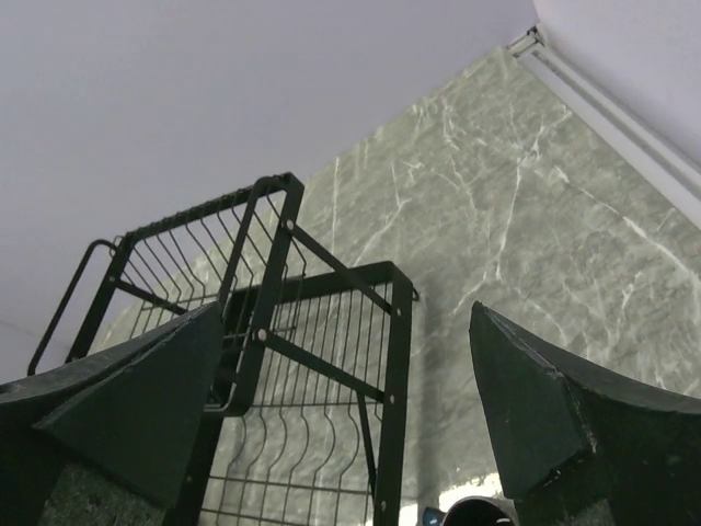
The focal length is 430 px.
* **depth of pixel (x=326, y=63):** 657 mm
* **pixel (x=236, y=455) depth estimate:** 576 mm
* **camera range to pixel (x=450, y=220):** 570 mm
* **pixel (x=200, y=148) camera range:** 718 mm
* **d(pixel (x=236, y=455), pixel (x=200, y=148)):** 483 mm
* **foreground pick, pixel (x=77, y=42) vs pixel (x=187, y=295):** pixel (x=77, y=42)
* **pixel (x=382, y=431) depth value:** 412 mm
